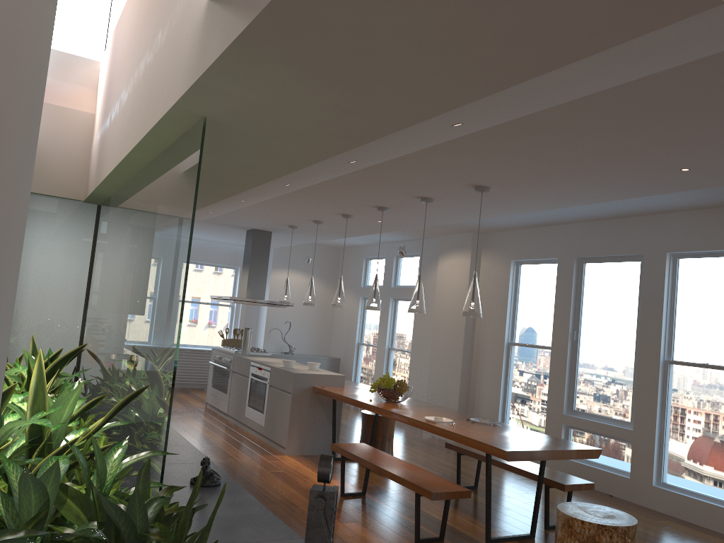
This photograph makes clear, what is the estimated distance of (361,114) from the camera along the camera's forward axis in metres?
2.57

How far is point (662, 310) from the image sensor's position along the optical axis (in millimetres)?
5798

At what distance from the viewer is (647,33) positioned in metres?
1.68

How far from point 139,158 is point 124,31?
4.65 feet

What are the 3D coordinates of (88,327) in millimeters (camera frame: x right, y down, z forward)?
(-2407, 494, 5508)

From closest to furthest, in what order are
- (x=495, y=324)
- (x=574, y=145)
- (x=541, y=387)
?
(x=574, y=145), (x=541, y=387), (x=495, y=324)

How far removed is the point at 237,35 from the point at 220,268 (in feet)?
31.0

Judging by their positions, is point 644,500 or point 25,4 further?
point 644,500

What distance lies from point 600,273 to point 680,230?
100 centimetres

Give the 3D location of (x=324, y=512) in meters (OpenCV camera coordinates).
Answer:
(-0.13, 0.86, 2.23)

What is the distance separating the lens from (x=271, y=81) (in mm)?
2304

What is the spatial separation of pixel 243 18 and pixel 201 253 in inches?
364

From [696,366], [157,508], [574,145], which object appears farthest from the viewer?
[696,366]

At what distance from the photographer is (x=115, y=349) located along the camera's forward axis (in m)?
4.10

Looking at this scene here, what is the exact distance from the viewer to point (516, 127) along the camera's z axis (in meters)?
3.33

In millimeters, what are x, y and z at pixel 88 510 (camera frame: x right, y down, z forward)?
(-927, 807, 2121)

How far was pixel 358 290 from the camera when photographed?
10.8m

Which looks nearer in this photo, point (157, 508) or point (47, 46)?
point (47, 46)

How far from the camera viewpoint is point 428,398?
27.9 ft

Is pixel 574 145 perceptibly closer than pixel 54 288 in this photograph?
Yes

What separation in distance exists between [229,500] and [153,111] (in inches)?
83.0

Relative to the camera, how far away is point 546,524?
15.5 feet

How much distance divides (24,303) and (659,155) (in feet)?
17.1
